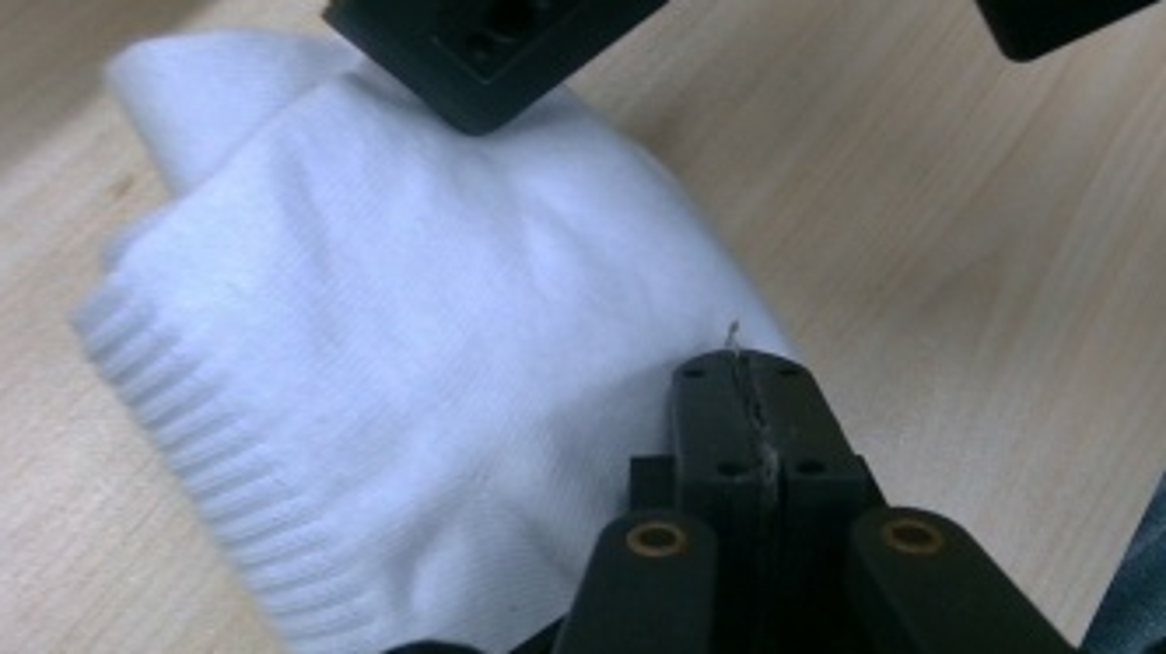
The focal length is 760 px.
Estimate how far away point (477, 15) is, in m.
0.08
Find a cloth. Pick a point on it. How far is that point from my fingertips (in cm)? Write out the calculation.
Where the fingertips would meet: pixel (740, 410), depth ≈ 11.4 cm
Cloth: pixel (400, 316), depth ≈ 9.9 cm
Forward = object depth - fingertip depth = 9.9 - 11.4 = -1.5 cm
Right of the fingertips ≈ -4.5 cm
Down from the fingertips ≈ -1.3 cm
Straight-line distance = √(forward² + right² + down²) = √((-1.5)² + (-4.5)² + (-1.3)²) = 4.9 cm
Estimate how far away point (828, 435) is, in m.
0.09
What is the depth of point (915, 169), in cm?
16.3
